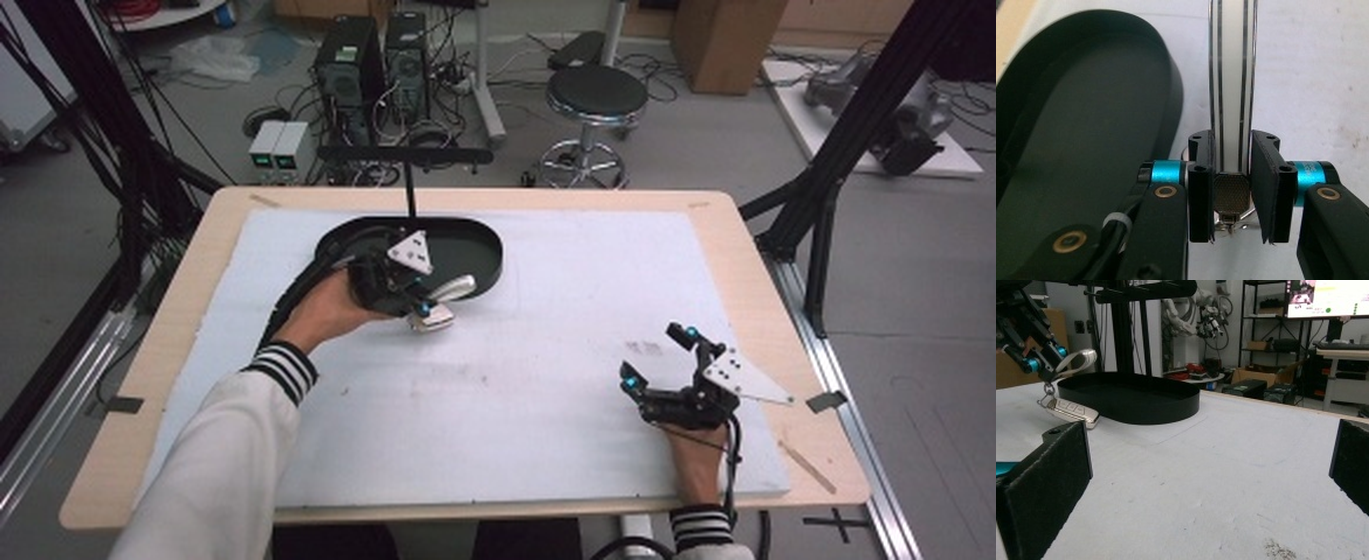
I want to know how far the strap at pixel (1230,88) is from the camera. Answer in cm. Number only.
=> 7.9
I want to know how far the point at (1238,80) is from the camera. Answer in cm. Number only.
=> 7.9
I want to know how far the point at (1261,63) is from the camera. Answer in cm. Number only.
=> 19.6
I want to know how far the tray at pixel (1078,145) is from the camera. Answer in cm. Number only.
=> 22.0
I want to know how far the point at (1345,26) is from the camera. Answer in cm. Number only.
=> 18.5
